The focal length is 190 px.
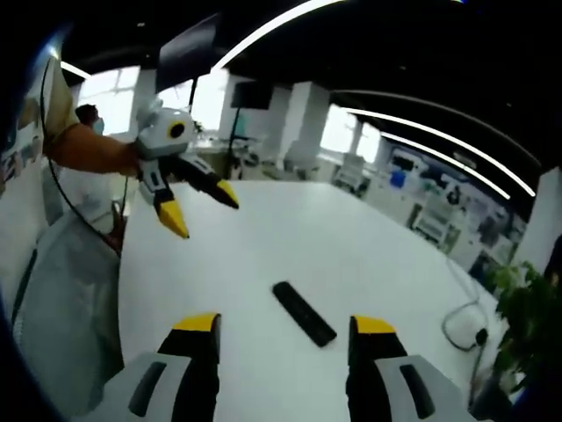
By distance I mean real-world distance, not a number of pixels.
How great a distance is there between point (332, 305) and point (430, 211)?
97.41 inches

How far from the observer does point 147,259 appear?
313 mm

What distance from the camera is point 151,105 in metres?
0.16

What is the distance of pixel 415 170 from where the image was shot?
3601 millimetres

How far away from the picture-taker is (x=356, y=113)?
4079 millimetres

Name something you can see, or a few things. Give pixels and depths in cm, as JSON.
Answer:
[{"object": "remote control", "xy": [303, 313], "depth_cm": 29.2}]

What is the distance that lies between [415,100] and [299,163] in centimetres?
296.3

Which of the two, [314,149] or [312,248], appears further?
[314,149]

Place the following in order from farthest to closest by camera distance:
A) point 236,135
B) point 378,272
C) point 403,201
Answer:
point 403,201
point 236,135
point 378,272

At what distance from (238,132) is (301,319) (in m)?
1.96

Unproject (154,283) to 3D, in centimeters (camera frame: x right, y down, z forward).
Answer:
(-23.6, 10.9, 27.3)

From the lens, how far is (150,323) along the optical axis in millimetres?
204

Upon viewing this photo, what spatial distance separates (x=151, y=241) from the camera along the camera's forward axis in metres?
0.36

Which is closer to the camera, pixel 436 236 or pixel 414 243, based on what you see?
pixel 414 243

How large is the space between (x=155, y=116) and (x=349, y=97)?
504.0 cm

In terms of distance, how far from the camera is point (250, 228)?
52.1 cm

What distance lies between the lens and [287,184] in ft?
3.31

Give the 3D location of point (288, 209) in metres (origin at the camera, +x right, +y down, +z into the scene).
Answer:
(0.022, -0.057, 0.697)
